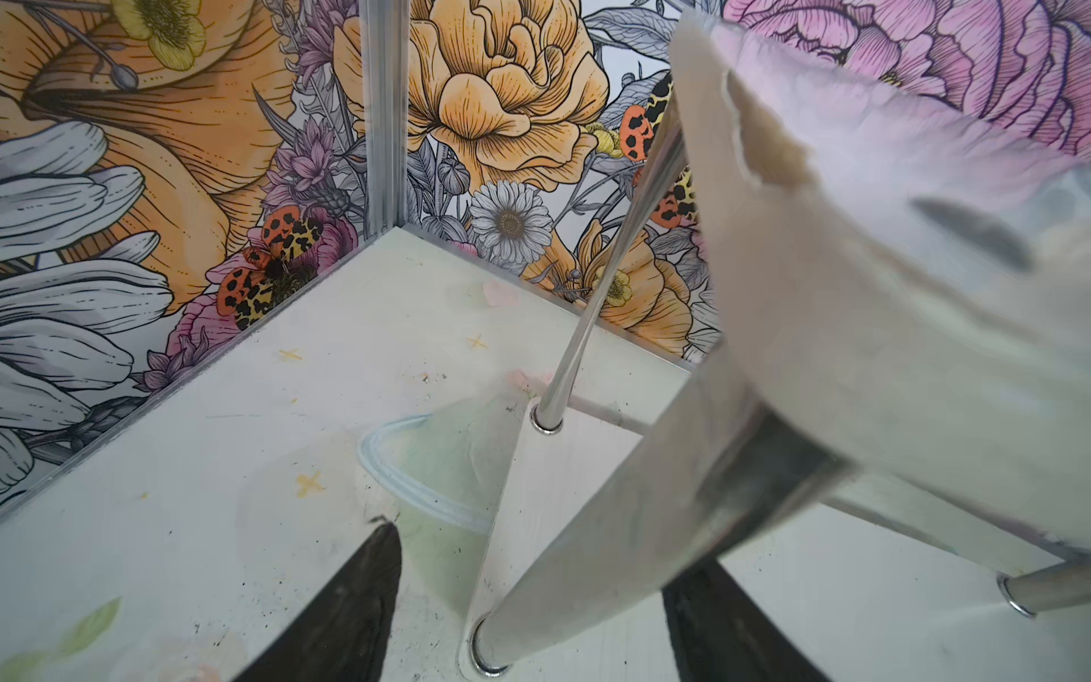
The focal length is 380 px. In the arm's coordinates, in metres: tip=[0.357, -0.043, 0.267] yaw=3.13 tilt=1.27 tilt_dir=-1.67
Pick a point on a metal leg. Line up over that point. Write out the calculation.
Metal leg: pixel (672, 515)
Going straight down, the gripper lands at: (433, 675)
Gap right in the image ≈ 0.016 m
Gap up in the image ≈ -0.006 m (as if seen from straight overhead; perspective puts the point's pixel above the landing spot)
Image right, in the arm's axes = (cos(yaw), sin(yaw)) = (cos(3.13), sin(3.13)) = (-1.000, 0.012)
Image up, in the arm's axes = (-sin(yaw), cos(yaw)) = (-0.012, -1.000)
Move = gap right × image right + gap up × image up = 0.016 × (-1.000, 0.012) + (-0.006) × (-0.012, -1.000) = (-0.016, 0.006) m
New position = tip + move = (0.357, -0.043) + (-0.016, 0.006) = (0.341, -0.037) m
Length of the move = √((-0.016)² + 0.006²) = 0.017 m
Lined up to begin with (within 0.02 m)? 0.017 < 0.02, so yes
